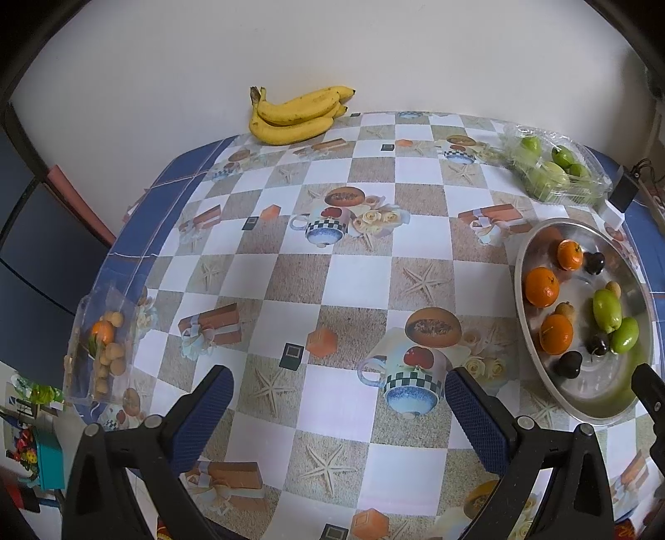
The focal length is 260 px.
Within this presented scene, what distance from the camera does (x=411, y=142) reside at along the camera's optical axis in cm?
35.5

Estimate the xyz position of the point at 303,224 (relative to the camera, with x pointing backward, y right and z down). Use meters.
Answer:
(-0.310, -0.042, -0.085)

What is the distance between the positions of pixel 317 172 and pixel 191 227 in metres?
0.226

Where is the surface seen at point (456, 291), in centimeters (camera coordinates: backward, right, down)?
(-23.2, 11.8, 0.0)

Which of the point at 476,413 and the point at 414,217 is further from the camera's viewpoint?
the point at 414,217

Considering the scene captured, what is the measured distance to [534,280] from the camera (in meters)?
0.189

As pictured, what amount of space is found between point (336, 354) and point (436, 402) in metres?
0.099

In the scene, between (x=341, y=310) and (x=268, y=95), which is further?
(x=268, y=95)

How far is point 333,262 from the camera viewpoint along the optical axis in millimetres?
276

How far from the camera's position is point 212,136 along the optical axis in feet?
1.734

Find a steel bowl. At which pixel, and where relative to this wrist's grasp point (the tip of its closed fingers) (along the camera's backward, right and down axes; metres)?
(524, 258), offset (-0.067, 0.181, -0.068)

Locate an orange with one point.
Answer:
[104,341]

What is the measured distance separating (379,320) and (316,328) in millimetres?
60

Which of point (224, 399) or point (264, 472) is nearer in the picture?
point (224, 399)

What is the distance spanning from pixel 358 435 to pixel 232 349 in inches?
6.01

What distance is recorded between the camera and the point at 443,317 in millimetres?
223

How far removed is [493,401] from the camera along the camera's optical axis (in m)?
0.075

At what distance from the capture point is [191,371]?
9.72 inches

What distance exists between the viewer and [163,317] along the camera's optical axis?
294 mm

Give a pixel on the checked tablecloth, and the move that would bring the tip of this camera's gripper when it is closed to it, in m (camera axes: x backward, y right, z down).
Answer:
[291,274], offset (-0.150, -0.050, -0.054)
